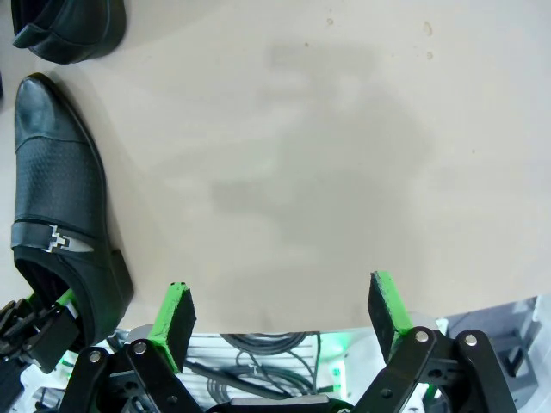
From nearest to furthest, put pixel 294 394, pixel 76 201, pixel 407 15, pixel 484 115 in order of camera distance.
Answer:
pixel 407 15 < pixel 484 115 < pixel 76 201 < pixel 294 394

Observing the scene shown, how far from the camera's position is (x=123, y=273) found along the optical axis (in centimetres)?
30.2

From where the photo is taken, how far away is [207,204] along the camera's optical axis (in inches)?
10.58

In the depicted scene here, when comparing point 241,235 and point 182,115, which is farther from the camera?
point 241,235

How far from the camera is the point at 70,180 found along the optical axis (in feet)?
0.768

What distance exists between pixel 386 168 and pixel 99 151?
25.7 cm

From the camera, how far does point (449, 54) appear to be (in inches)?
7.69

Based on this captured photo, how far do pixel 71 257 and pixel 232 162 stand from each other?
166 millimetres

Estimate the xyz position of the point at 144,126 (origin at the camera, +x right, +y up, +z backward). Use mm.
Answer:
(-113, 76, -245)

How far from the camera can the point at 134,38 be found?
0.701 ft

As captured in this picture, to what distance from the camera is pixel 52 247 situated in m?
0.217

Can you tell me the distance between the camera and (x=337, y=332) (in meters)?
0.490

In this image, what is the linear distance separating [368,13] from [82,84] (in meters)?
0.253

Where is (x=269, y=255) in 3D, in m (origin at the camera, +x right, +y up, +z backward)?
(-0.005, -0.036, -0.284)

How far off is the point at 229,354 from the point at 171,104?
1.555ft

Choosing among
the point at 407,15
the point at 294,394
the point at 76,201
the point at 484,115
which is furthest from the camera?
the point at 294,394

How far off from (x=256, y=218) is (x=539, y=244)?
305 mm

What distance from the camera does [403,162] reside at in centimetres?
23.6

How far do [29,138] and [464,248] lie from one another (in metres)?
0.427

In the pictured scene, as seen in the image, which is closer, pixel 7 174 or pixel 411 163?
pixel 411 163

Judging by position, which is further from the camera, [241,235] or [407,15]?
[241,235]

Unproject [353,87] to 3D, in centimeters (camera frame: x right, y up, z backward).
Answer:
(5.9, 9.7, -21.7)

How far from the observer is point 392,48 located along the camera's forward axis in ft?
0.660
